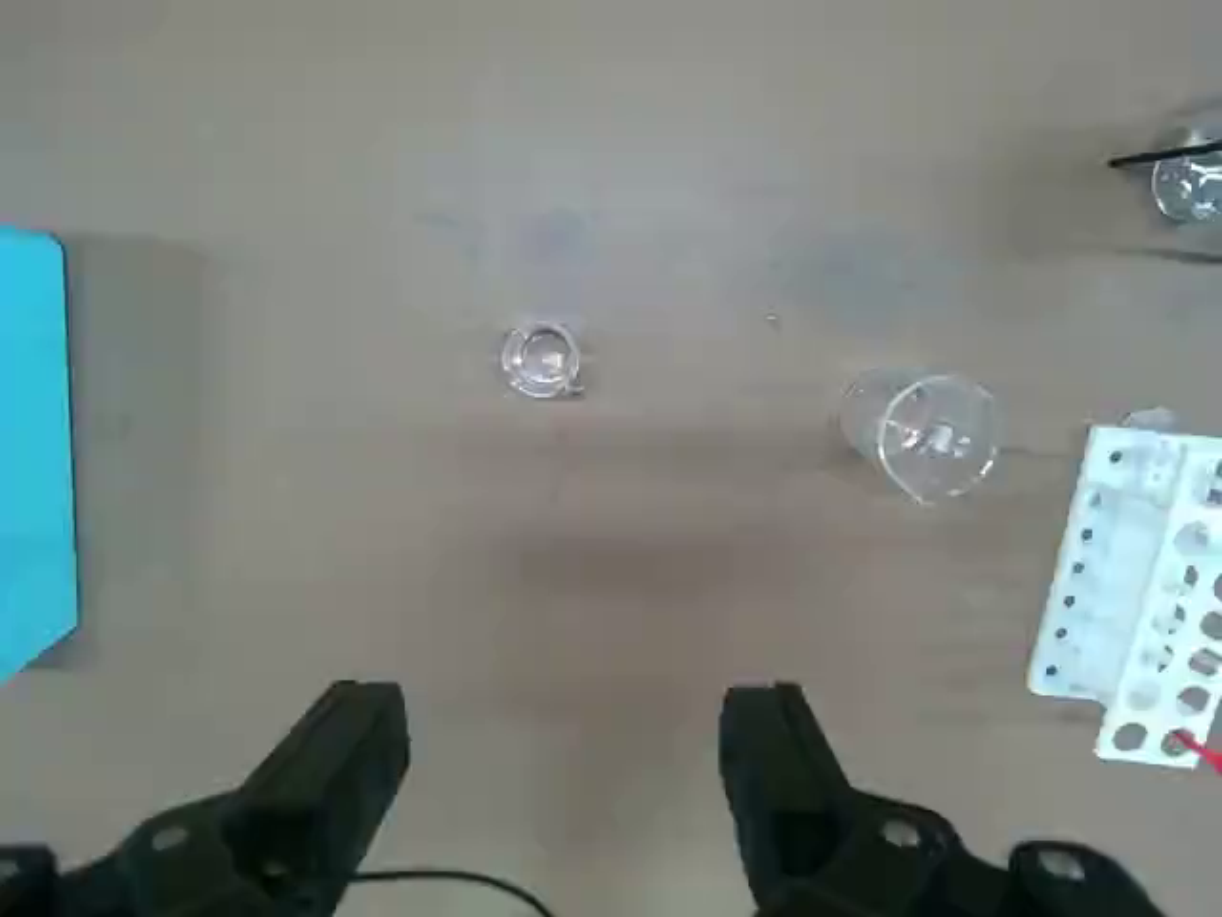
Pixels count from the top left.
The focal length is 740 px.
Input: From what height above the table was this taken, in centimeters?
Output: 54.6 cm
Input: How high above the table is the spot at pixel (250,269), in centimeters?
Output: 0.0 cm
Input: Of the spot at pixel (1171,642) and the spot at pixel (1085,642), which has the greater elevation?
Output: The spot at pixel (1171,642)
